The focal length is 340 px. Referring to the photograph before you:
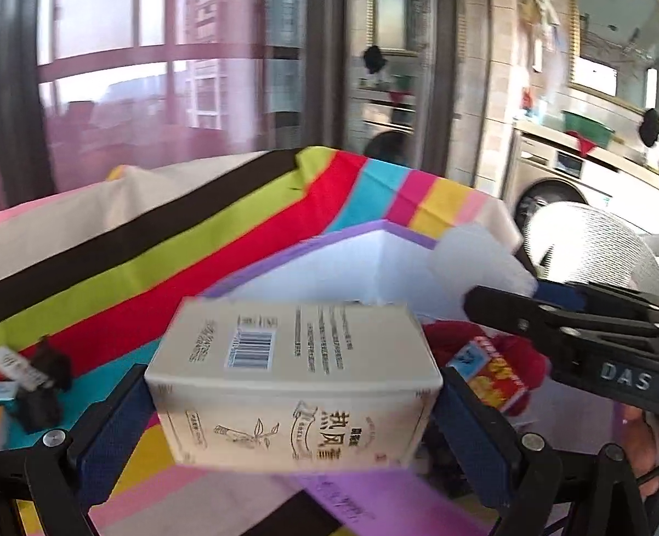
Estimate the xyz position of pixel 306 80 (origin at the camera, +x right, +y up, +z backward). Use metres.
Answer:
(-0.035, 0.353, -0.571)

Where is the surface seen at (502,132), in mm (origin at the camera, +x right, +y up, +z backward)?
(790, 600, -1295)

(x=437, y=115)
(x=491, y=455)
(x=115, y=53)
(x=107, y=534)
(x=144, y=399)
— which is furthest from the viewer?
(x=437, y=115)

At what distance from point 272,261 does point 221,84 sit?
0.38 m

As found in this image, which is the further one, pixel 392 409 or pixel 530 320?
pixel 530 320

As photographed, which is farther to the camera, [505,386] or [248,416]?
[505,386]

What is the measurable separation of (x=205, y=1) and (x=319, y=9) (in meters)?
0.21

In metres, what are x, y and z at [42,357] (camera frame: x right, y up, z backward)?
(-0.272, -0.087, -0.229)

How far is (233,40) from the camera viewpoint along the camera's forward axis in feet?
1.50

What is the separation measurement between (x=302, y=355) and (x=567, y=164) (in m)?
1.69

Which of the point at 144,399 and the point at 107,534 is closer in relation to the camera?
the point at 144,399

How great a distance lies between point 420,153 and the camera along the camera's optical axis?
41.66 inches

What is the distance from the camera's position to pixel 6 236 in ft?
0.76

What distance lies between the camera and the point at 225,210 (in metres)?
0.41

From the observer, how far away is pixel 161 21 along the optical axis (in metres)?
0.35

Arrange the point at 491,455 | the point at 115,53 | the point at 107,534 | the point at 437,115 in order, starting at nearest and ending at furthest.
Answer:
the point at 491,455, the point at 107,534, the point at 115,53, the point at 437,115

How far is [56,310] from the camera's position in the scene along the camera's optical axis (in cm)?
28.6

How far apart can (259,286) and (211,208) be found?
177mm

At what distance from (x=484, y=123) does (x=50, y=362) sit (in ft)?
5.36

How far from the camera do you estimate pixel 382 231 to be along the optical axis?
0.38 metres

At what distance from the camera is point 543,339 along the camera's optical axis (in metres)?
0.14

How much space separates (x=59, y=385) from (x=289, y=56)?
631 mm

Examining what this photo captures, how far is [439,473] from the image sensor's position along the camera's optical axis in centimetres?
19.9
